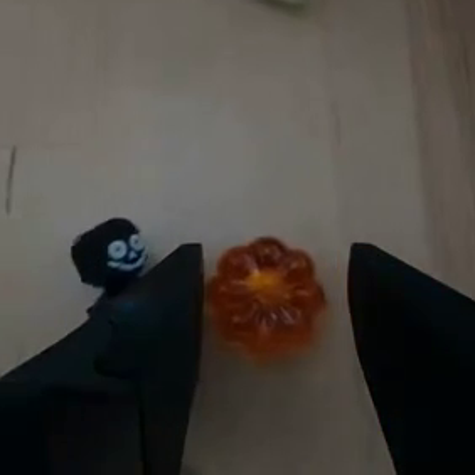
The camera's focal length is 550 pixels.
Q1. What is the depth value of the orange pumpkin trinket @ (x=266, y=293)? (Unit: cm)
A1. About 10.7 cm

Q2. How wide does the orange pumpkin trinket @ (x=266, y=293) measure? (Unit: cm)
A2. About 2.2 cm

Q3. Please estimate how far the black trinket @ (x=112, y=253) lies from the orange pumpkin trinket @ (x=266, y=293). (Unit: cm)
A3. About 3.1 cm

